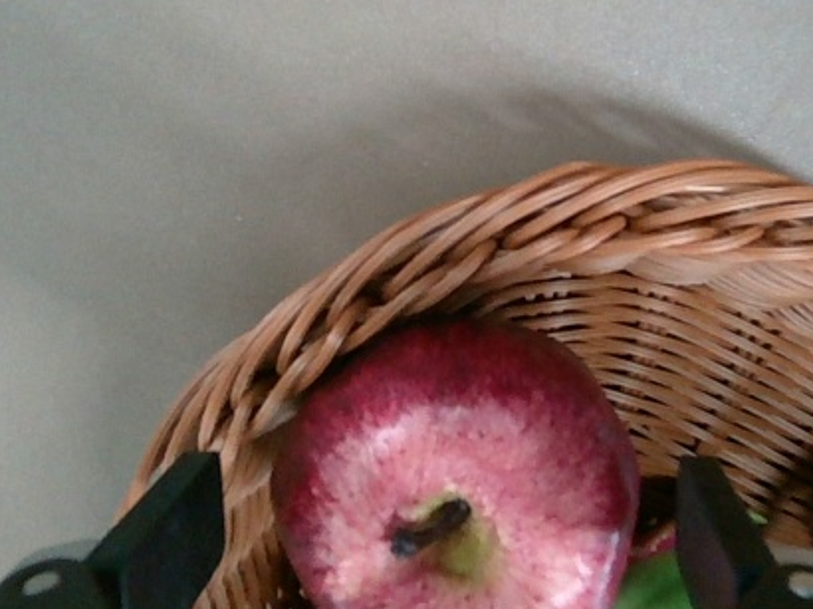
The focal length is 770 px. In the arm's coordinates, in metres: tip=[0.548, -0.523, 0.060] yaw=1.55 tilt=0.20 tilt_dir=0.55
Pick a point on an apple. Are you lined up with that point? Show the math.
Apple: pixel (455, 479)
Where the gripper would land: (449, 499)
Offset right in the image ~ 0.001 m
Offset up in the image ~ 0.017 m
Image right, in the arm's axes = (cos(yaw), sin(yaw)) = (cos(1.55), sin(1.55)) = (0.021, 1.000)
Image up, in the arm's axes = (-sin(yaw), cos(yaw)) = (-1.000, 0.021)
Move = offset right * image right + offset up * image up = 0.001 * (0.021, 1.000) + 0.017 * (-1.000, 0.021) = (-0.017, 0.001) m
Goal = tip + move = (0.548, -0.523) + (-0.017, 0.001) = (0.531, -0.522) m
Distance to move = sqrt((-0.017)**2 + 0.001**2) = 0.017 m
Lined up (within 0.02 m)? 0.017 < 0.02, so yes
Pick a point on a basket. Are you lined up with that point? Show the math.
Basket: pixel (740, 300)
Where the gripper would land: (449, 499)
Offset right in the image ~ 0.085 m
Offset up in the image ~ 0.021 m
Image right, in the arm's axes = (cos(yaw), sin(yaw)) = (cos(1.55), sin(1.55)) = (0.021, 1.000)
Image up, in the arm's axes = (-sin(yaw), cos(yaw)) = (-1.000, 0.021)
Move = offset right * image right + offset up * image up = 0.085 * (0.021, 1.000) + 0.021 * (-1.000, 0.021) = (-0.019, 0.085) m
Goal = tip + move = (0.548, -0.523) + (-0.019, 0.085) = (0.529, -0.438) m
Distance to move = sqrt((-0.019)**2 + 0.085**2) = 0.087 m
Lined up (within 0.02 m)? 0.087 >= 0.02, so no
